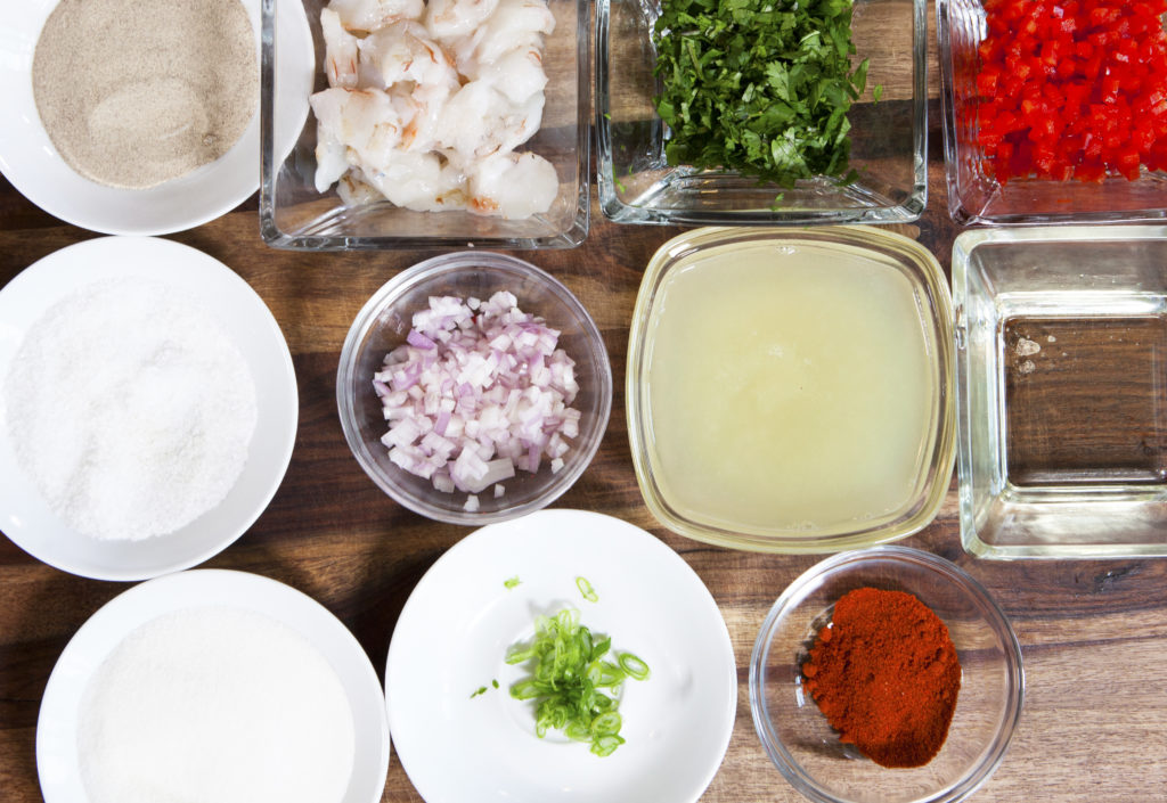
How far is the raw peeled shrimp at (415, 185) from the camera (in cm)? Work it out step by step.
Endpoints: (365, 176), (465, 177)
Actual size ~ 3.2 cm
Size in the image = sqrt((465 - 365)**2 + (177 - 176)**2) = 100 px
Focal length ~ 1670 px
Distance from the camera = focal length * actual size / size in the image = 1670 * 3.2 / 100 = 53.4 cm
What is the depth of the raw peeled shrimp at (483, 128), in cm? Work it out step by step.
Endpoints: (438, 123), (540, 123)
Actual size ~ 3.3 cm
Size in the image = 540 - 438 = 102 px
Distance from the camera = focal length * actual size / size in the image = 1670 * 3.3 / 102 = 54.0 cm
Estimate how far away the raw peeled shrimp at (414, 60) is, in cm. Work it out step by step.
Endpoints: (358, 70), (456, 70)
Actual size ~ 3.1 cm
Size in the image = 456 - 358 = 98 px
Distance from the camera = focal length * actual size / size in the image = 1670 * 3.1 / 98 = 52.8 cm
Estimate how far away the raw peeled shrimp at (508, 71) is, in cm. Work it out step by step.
Endpoints: (478, 80), (533, 47)
Actual size ~ 2.0 cm
Size in the image = sqrt((533 - 478)**2 + (80 - 47)**2) = 64 px
Distance from the camera = focal length * actual size / size in the image = 1670 * 2.0 / 64 = 52.2 cm
